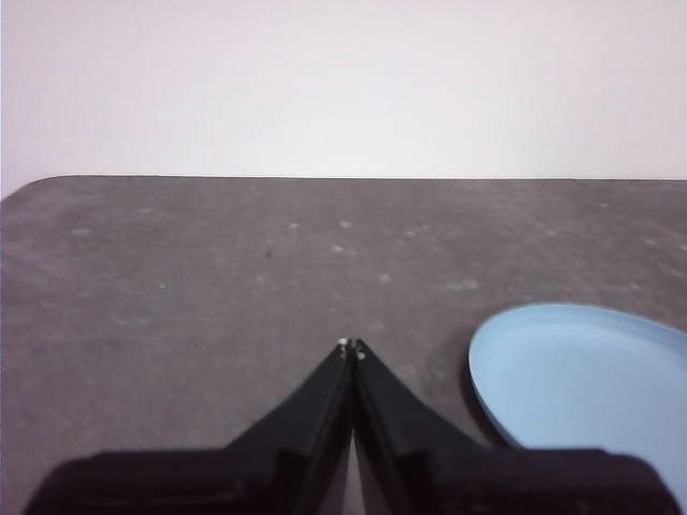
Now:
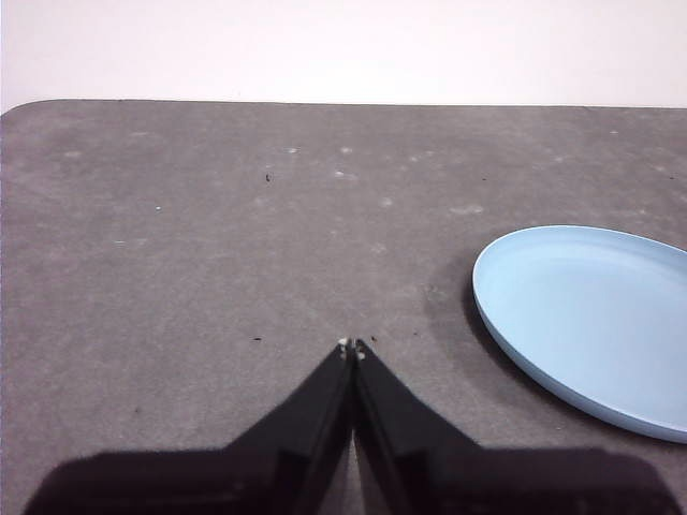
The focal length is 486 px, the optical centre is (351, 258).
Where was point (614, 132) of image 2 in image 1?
[604, 205]
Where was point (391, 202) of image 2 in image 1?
[389, 277]
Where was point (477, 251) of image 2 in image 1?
[472, 328]
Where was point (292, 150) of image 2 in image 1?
[293, 225]
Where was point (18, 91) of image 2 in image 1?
[31, 168]
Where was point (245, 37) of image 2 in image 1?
[250, 118]
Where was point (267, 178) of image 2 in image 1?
[269, 254]
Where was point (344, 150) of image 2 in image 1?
[343, 225]
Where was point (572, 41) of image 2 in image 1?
[559, 120]
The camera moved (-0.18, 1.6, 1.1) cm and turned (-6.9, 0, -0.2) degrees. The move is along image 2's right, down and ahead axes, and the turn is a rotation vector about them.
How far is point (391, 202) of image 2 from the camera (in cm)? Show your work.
In image 1: (389, 277)
Lens distortion: small
With the camera's turn undone = (389, 277) rotated by (6.9, 0, 0.2) degrees = (389, 219)
Parallax in y = 219 - 202 = 17 px
Pixels from centre = 219 - 258 = -39 px
Depth = (focal length * move down - pixels from centre * move ahead) / parallax = (486 * 1.6 - (-39) * 1.1) / 17 = (777.6 - (-42.9)) / 17 = 820.5 / 17 = 48.3 cm
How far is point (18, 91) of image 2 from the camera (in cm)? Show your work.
In image 1: (31, 168)
Lens distortion: small
With the camera's turn undone = (31, 168) rotated by (6.9, 0, 0.2) degrees = (22, 105)
Parallax in y = 105 - 91 = 14 px
Pixels from centre = 105 - 258 = -153 px
Depth = (focal length * move down - pixels from centre * move ahead) / parallax = (486 * 1.6 - (-153) * 1.1) / 14 = (777.6 - (-168.3)) / 14 = 945.9 / 14 = 67.6 cm
